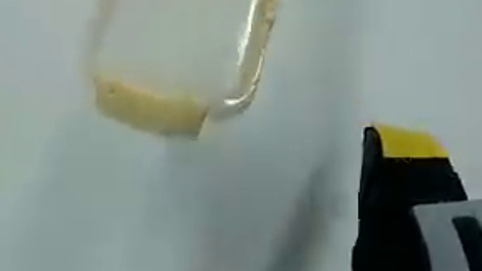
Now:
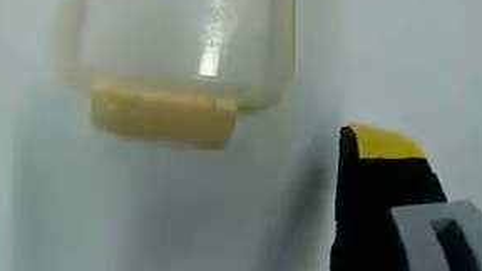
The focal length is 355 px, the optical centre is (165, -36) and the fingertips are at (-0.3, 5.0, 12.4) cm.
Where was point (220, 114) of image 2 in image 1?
[194, 114]
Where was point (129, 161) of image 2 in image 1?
[141, 153]
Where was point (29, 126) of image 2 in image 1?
[53, 117]
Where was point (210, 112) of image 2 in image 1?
[188, 112]
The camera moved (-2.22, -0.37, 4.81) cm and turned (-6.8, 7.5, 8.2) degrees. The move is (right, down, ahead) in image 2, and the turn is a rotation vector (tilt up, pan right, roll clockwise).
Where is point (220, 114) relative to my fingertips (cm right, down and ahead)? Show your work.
Same point in image 1: (194, 114)
Lens distortion: significant, but it mostly cancels in the depth
Without the rotation = (194, 114) rotated by (6.8, -7.5, -8.2) degrees = (165, 64)
Disparity in x = 165 - 220 = -55 px
Pixels from centre = 165 - 165 = 0 px
Depth = (focal length * move right - pixels from centre * move ahead) / disparity = (355 * (-2.22) - 0 * 4.81) / (-55) = (-788.1 - 0) / (-55) = -788.1 / (-55) = 14.3 cm
Right of the camera ~ 2.4 cm
Down from the camera ~ 6.5 cm
Offset = (right, down, depth) - fingertips = (2.4, 6.5, 14.3) - (-0.3, 5.0, 12.4) = (2.7, 1.5, 1.9) cm
If I closed now, would that point be between the fingertips? no
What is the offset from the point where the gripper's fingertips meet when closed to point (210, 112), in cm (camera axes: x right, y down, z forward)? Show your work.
Same point in image 1: (188, 112)
Lens distortion: significant, but it mostly cancels in the depth
Without the rotation = (188, 112) rotated by (6.8, -7.5, -8.2) degrees = (159, 63)
Disparity in x = 159 - 210 = -51 px
Pixels from centre = 159 - 165 = -6 px
Depth = (focal length * move right - pixels from centre * move ahead) / disparity = (355 * (-2.22) - (-6) * 4.81) / (-51) = (-788.1 - (-28.86)) / (-51) = -759.24 / (-51) = 14.9 cm
Right of the camera ~ 2.0 cm
Down from the camera ~ 6.7 cm
Offset = (right, down, depth) - fingertips = (2.0, 6.7, 14.9) - (-0.3, 5.0, 12.4) = (2.3, 1.7, 2.5) cm
If I closed now, would that point be between the fingertips? no
